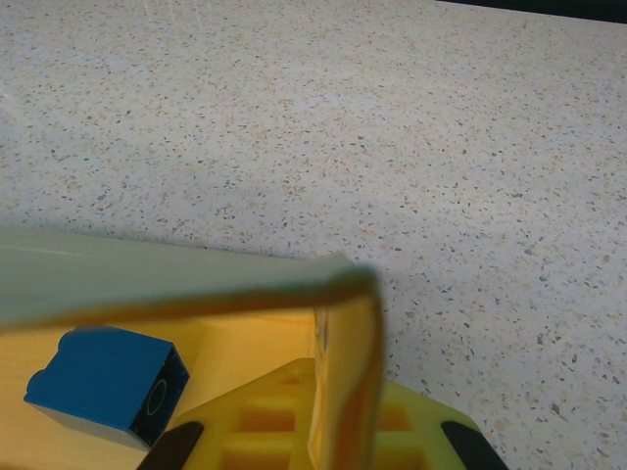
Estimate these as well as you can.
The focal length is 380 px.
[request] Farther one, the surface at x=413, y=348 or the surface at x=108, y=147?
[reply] The surface at x=108, y=147.
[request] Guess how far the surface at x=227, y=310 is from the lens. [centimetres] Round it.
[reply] 18 centimetres.
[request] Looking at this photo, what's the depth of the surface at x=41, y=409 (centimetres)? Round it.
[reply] 13 centimetres.
